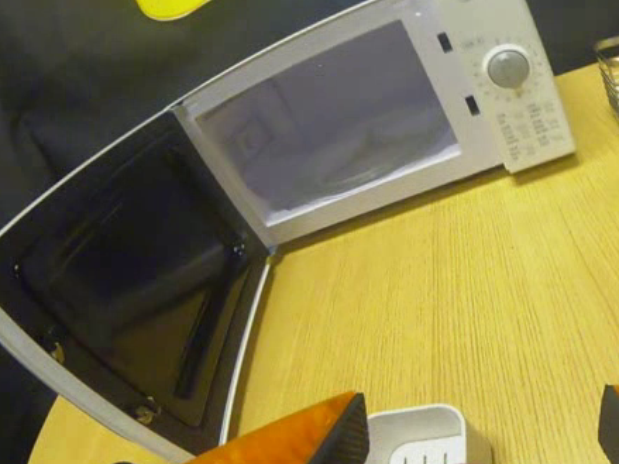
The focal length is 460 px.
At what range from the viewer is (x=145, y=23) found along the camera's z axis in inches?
33.90

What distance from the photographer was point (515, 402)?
22.4 cm

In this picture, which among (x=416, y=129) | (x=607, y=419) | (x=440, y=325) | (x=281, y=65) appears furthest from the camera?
(x=416, y=129)

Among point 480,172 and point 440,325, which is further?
point 480,172

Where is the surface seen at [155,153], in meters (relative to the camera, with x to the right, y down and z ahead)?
(-0.158, -0.084, 0.438)

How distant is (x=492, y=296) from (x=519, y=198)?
134 millimetres

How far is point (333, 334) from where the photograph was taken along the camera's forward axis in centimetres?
38.2

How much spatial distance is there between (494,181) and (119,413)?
0.407m

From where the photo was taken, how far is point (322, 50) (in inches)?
16.10

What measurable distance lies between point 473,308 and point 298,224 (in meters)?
0.281

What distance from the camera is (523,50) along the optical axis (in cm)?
34.0

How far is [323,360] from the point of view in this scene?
14.23 inches

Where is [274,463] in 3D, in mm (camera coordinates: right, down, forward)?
(-14, 65, 103)

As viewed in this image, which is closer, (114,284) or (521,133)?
(114,284)

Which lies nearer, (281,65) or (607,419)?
(607,419)

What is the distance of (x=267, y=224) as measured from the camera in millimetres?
553

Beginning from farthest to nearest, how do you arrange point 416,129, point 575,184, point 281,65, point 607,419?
point 416,129 → point 281,65 → point 575,184 → point 607,419

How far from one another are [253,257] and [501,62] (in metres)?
0.345

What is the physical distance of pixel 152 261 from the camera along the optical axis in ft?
1.231

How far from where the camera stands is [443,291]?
1.120ft

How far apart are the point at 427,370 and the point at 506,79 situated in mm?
287

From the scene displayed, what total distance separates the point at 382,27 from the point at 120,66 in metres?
0.770

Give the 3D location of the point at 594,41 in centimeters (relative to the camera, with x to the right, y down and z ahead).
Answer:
(48.6, -40.9, 65.3)
